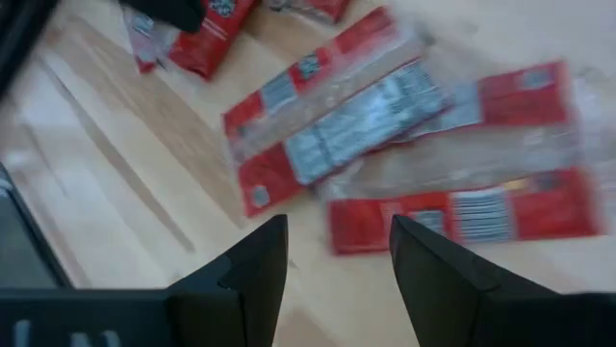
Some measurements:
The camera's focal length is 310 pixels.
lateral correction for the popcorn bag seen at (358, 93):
Right
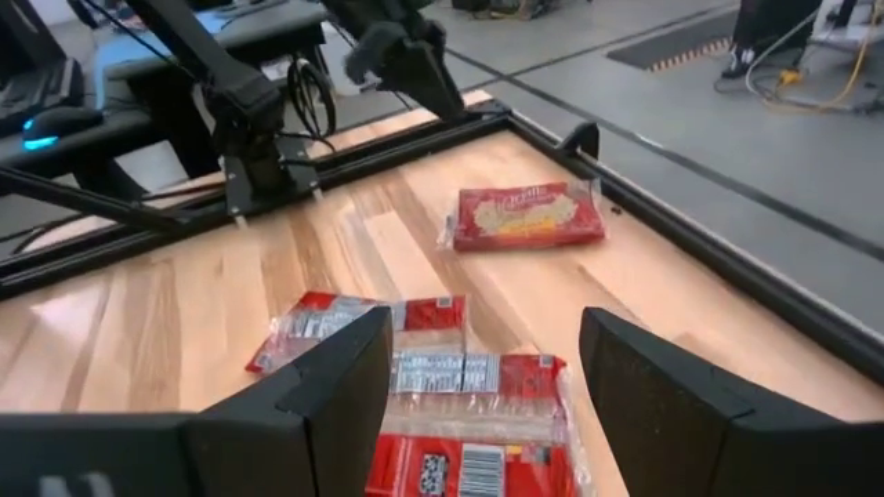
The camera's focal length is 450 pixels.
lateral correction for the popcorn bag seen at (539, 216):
Right
